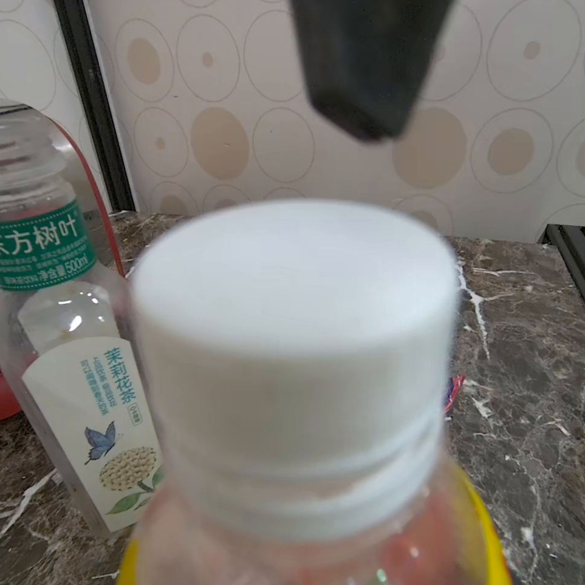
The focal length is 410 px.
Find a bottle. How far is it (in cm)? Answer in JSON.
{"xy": [58, 319], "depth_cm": 17.2}
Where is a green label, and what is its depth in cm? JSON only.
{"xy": [37, 253], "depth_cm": 16.1}
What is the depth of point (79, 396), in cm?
18.6
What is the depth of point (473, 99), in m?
0.553
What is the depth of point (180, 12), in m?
0.594
